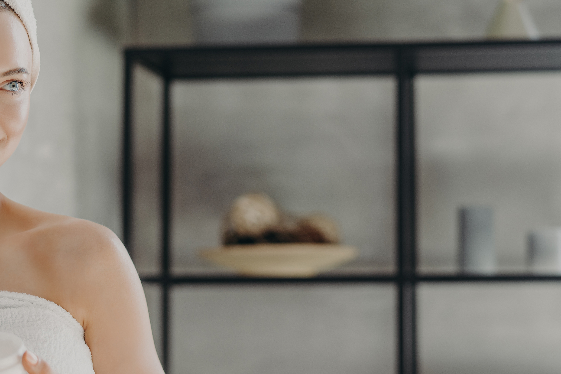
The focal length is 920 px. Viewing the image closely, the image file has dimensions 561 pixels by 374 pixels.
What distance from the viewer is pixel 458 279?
5.08ft

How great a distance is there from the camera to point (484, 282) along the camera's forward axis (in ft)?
5.04

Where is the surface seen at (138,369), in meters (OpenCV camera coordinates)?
(-0.12, 0.16, 0.80)

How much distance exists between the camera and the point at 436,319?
1788 mm

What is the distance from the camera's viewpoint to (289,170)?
1858mm

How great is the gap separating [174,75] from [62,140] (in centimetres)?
37

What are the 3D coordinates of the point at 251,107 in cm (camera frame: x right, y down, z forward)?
(-6, -16, 188)

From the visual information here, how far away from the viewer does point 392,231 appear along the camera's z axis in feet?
5.98

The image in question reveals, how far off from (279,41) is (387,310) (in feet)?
1.85

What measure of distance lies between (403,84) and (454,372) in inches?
22.8

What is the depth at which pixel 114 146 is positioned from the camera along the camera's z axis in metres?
1.79

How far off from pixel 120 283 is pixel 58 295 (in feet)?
0.18

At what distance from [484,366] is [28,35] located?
1243 mm

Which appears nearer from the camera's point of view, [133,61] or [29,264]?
[29,264]

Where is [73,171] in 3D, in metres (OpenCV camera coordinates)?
(-0.35, -0.03, 1.57)

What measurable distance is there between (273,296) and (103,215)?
37cm

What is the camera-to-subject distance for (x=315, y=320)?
1.82m

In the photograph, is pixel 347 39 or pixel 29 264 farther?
pixel 347 39

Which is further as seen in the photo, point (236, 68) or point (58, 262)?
point (236, 68)

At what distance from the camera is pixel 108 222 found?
1.76 m

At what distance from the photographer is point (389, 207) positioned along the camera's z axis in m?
1.82
